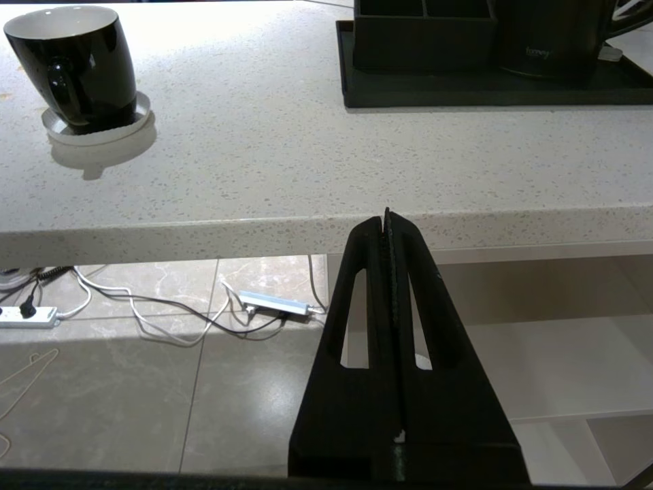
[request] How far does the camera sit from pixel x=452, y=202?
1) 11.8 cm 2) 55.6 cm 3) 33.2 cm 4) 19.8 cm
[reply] 3)
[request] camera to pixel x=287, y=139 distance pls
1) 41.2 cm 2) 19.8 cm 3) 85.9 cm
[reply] 1)
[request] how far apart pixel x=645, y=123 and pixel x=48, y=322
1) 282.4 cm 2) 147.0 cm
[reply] 2)
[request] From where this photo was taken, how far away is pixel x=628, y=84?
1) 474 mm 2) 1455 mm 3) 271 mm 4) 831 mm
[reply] 1)
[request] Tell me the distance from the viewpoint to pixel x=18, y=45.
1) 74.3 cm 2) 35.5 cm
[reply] 2)
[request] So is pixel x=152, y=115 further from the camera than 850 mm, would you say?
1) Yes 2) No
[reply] 2)
